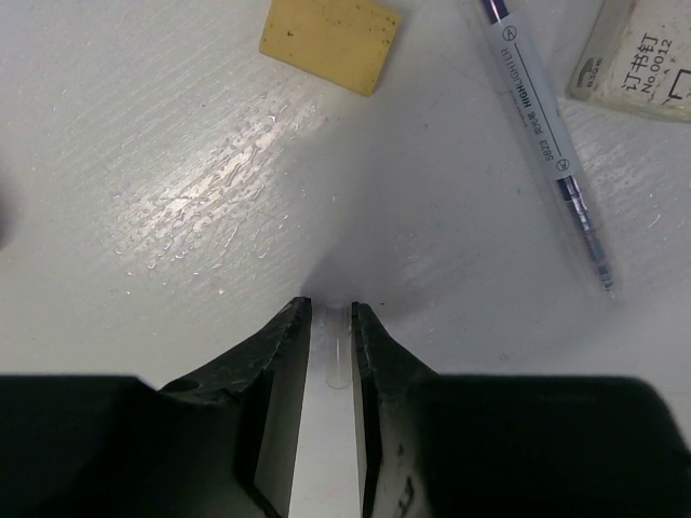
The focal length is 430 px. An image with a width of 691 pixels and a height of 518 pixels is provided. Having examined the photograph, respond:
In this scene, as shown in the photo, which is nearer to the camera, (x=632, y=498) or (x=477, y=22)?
(x=632, y=498)

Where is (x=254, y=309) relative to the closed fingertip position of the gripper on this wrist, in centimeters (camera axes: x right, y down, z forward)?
(-2.6, 0.0, 0.2)

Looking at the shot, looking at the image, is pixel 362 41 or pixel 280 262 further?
pixel 280 262

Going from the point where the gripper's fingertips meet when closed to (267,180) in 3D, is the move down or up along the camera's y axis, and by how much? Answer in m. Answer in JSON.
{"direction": "up", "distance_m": 0.043}

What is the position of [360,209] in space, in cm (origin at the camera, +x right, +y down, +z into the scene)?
(0.5, -1.7, 13.7)

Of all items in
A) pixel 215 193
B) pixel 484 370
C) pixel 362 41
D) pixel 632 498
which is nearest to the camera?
pixel 632 498

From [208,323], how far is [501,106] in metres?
0.121

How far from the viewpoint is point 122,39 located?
0.119 metres

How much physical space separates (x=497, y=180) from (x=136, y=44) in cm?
11.4

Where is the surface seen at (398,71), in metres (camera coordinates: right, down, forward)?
(0.015, -0.055, 0.122)

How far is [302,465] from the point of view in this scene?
0.588 feet

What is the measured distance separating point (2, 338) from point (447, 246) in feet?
0.547

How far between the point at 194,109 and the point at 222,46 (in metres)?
0.020

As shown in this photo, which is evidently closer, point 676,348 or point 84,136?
point 84,136

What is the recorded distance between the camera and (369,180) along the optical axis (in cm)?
13.4

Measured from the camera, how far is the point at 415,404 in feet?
0.128

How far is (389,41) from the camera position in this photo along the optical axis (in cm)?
11.0

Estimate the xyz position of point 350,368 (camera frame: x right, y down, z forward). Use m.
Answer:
(0.002, 0.040, 0.160)

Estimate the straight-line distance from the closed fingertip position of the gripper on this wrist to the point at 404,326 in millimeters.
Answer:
28

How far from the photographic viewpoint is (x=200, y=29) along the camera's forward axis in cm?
11.8

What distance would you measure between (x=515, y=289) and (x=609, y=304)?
0.035 m

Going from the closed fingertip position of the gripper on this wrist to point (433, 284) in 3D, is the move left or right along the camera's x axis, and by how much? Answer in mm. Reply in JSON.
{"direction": "right", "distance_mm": 36}

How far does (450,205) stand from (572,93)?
47 millimetres

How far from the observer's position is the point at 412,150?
0.130m

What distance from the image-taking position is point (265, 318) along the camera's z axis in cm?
15.3

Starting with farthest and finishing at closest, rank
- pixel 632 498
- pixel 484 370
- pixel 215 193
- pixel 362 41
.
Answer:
pixel 484 370 → pixel 215 193 → pixel 362 41 → pixel 632 498

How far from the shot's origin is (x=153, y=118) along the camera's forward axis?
5.01 inches
